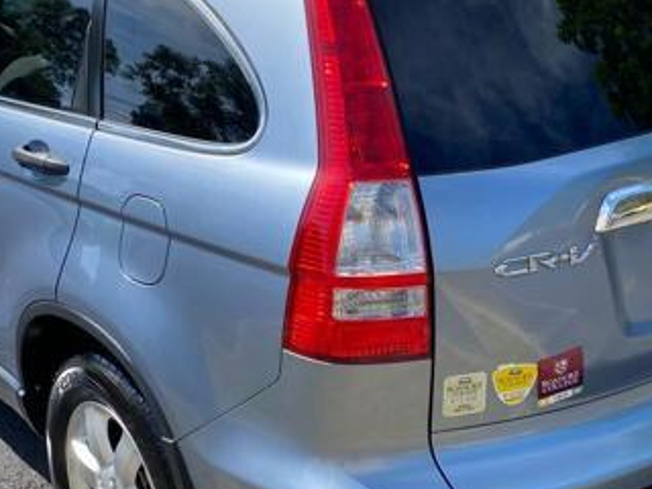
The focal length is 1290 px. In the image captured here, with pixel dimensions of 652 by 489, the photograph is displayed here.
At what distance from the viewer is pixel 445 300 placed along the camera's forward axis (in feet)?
8.11

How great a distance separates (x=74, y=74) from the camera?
326 cm

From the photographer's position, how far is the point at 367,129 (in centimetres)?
249

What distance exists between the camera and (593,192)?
2.59m

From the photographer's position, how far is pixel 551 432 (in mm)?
2599

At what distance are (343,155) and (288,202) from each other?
145 mm

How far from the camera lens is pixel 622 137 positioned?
2.71 metres

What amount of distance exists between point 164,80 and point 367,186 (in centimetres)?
70

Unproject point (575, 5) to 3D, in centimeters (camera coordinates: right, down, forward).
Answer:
(53, -51, 281)

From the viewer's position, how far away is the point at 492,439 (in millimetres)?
2551

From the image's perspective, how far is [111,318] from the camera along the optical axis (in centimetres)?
291

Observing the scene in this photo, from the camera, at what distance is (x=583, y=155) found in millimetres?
2632

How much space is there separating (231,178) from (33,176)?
0.82 meters

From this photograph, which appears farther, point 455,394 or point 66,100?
point 66,100

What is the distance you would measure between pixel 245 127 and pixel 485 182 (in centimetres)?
52

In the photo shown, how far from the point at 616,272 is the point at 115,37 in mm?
1324

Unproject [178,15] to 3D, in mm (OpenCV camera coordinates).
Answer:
(-330, -511, 2901)

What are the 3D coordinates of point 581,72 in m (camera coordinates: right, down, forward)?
(0.54, -0.36, 2.75)

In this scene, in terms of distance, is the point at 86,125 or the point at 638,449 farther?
the point at 86,125

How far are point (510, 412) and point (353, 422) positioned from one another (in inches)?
12.7

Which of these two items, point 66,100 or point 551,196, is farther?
point 66,100
